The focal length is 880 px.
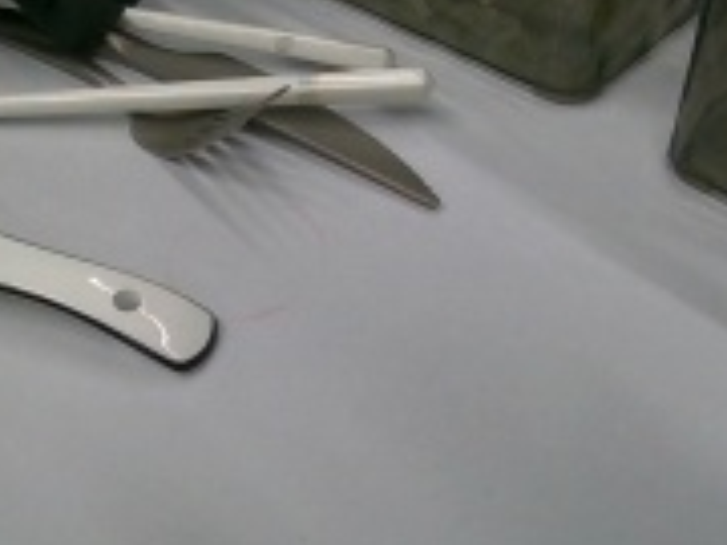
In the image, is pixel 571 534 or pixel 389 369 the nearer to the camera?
pixel 571 534

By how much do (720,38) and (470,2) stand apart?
7.1 cm

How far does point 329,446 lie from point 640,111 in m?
0.126

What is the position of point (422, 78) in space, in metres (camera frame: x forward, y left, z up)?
(0.242, -0.015, 0.053)

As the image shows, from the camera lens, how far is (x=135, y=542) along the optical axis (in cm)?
16.4

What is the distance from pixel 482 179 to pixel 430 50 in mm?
58

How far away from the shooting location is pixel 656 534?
160 millimetres

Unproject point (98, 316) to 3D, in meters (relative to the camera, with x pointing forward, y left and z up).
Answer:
(0.192, 0.060, -0.010)

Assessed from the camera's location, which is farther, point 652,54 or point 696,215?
point 652,54

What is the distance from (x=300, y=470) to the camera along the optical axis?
0.568 ft

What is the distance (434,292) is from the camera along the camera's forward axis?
20.2 centimetres

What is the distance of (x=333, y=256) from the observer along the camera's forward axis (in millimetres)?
212

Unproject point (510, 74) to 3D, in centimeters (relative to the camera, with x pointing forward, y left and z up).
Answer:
(25.0, -4.0, 5.5)

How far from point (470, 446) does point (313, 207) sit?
3.05 inches

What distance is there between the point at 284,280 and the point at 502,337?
5.2cm

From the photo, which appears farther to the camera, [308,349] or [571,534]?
[308,349]

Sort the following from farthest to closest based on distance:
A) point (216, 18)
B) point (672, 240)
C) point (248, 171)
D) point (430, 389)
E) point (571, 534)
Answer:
point (216, 18) > point (248, 171) > point (672, 240) > point (430, 389) > point (571, 534)

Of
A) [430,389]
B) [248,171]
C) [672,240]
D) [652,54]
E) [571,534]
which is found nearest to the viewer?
[571,534]

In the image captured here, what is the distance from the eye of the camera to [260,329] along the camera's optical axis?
0.198 meters

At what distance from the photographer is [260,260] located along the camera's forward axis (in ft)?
0.696

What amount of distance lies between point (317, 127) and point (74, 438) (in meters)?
0.108

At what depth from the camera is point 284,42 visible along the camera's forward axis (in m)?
0.262

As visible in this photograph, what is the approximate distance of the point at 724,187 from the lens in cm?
21.4
